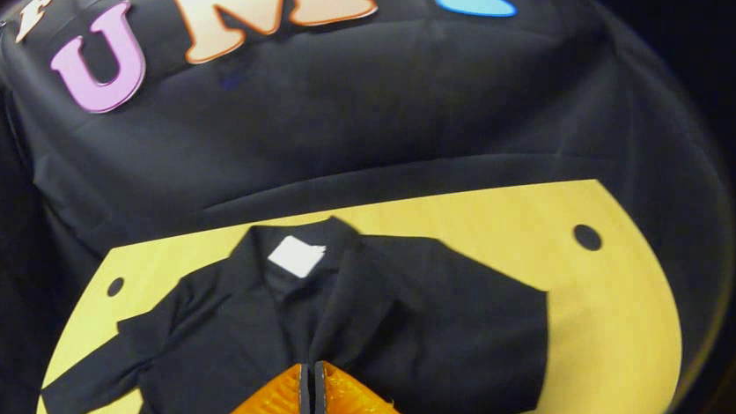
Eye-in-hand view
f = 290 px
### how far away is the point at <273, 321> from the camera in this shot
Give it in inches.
11.5

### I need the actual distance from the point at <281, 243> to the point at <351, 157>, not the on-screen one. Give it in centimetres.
29.1

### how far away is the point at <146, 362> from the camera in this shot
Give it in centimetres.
24.2

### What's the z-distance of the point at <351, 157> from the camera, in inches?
24.8

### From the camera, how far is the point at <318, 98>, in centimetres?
53.7

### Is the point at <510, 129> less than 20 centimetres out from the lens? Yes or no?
No

